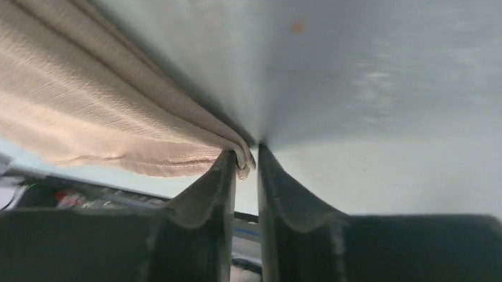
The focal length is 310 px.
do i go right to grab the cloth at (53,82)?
no
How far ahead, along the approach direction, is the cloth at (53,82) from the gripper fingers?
0.8 cm
